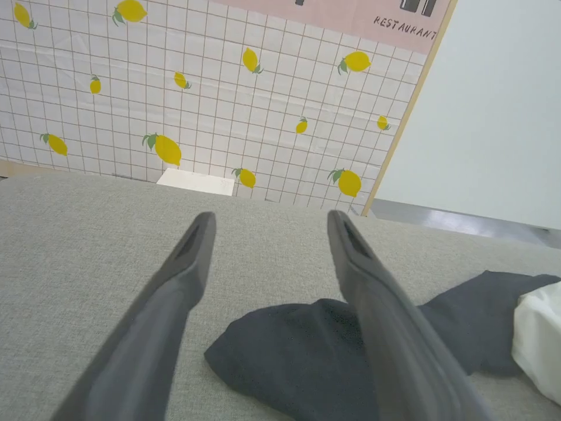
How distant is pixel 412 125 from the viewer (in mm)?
1079

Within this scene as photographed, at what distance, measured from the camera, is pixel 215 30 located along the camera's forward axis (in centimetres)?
70.7

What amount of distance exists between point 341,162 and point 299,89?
10.53 inches

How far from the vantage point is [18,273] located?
22.7cm

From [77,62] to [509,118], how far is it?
4.793 ft

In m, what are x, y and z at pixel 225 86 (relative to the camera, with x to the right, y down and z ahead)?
(-0.156, -0.349, 0.784)

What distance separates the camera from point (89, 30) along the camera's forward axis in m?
0.677

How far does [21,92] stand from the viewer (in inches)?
29.15

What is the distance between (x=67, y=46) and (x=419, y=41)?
0.939m

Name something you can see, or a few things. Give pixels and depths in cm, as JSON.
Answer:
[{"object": "lemon-print grid panel", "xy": [214, 88], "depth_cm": 78.5}, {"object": "pink strip", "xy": [404, 27], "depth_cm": 74.3}]

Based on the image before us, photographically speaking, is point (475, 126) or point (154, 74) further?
point (475, 126)

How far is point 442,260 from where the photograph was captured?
15.43 inches

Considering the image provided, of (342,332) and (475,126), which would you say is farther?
(475,126)

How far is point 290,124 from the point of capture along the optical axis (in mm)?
855

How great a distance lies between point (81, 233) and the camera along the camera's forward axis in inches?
11.14

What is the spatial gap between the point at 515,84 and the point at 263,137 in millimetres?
925

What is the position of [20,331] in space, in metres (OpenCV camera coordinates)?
(-0.186, 0.087, 0.188)

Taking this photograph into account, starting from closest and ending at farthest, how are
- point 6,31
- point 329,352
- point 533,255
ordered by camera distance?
point 329,352 → point 533,255 → point 6,31
